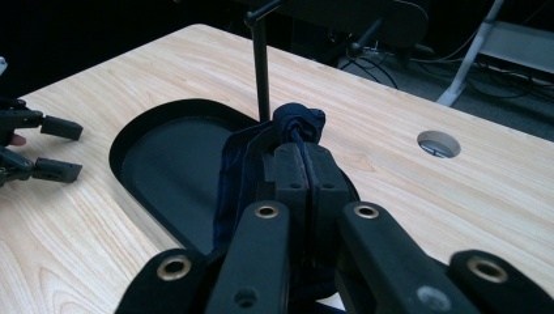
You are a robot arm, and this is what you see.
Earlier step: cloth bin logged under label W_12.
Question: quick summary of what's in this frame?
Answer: A black gripper is holding dark blue fabric over a black tray on a light wood table, with another gripper's fingers at the left edge.

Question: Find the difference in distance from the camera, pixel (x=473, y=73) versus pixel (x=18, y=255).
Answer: around 139.4 centimetres

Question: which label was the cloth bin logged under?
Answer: The cloth bin was logged under W_12.

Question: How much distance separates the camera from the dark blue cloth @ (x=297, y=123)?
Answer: around 12.5 centimetres

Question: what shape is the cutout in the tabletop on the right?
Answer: The cutout is round.

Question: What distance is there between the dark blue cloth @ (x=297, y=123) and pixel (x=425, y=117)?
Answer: around 32.8 centimetres

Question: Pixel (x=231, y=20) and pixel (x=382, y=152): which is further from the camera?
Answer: pixel (x=231, y=20)

